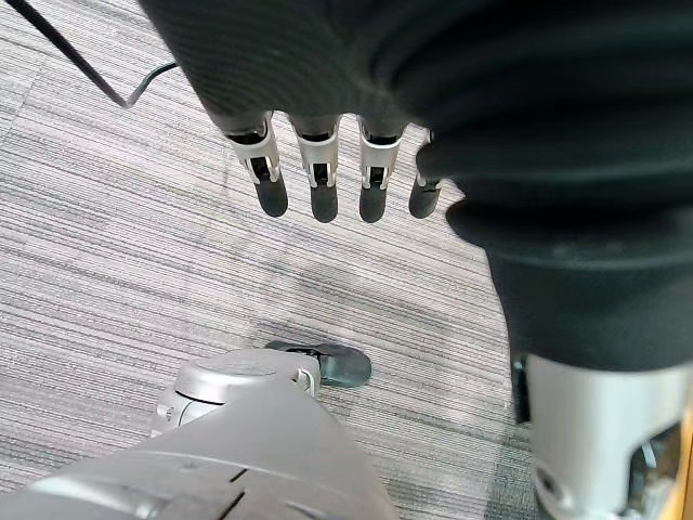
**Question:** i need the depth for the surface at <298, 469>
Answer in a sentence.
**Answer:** The camera is separated from the surface at <298, 469> by 121 millimeters.

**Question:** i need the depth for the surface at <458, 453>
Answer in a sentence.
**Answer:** The camera is separated from the surface at <458, 453> by 558 millimeters.

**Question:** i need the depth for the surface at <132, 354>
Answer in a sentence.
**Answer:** The camera is separated from the surface at <132, 354> by 486 millimeters.

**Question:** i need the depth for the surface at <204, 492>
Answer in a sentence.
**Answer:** The camera is separated from the surface at <204, 492> by 97 millimeters.

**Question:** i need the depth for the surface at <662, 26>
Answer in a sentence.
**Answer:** The camera is separated from the surface at <662, 26> by 43 millimeters.

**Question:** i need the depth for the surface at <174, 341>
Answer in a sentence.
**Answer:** The camera is separated from the surface at <174, 341> by 499 millimeters.

